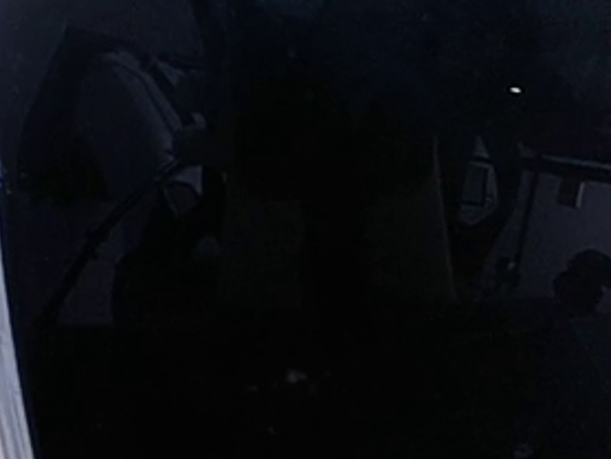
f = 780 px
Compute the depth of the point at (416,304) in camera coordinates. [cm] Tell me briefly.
Close to 6.6 cm.
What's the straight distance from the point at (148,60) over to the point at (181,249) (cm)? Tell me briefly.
Roughly 1.6 cm in a straight line.
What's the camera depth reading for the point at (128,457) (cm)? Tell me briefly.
About 7.1 cm.
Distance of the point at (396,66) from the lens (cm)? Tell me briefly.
6.2 cm.
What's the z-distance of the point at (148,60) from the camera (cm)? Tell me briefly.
Close to 6.2 cm.
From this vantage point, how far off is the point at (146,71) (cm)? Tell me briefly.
Estimated at 6.3 cm.
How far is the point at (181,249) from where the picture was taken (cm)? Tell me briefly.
I'd estimate 6.6 cm.
